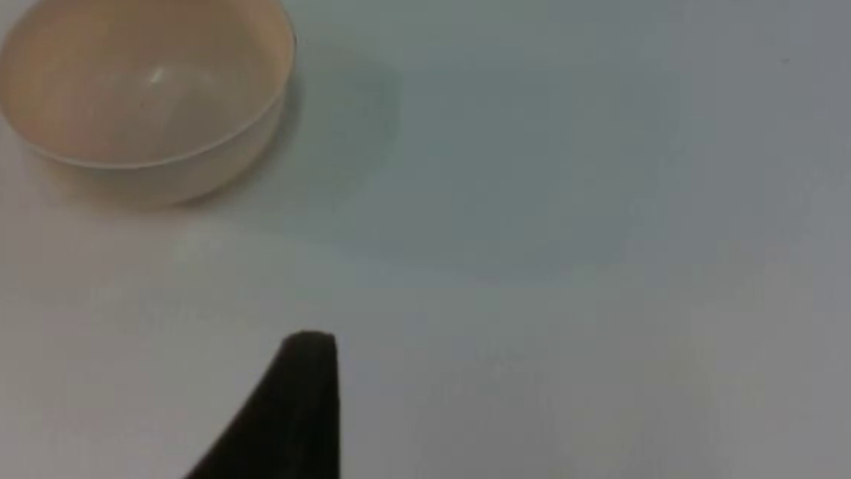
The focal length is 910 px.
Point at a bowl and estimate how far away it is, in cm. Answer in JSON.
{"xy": [143, 79], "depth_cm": 52.7}
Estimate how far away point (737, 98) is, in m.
0.519
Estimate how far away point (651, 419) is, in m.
0.398
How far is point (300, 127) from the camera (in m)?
0.510
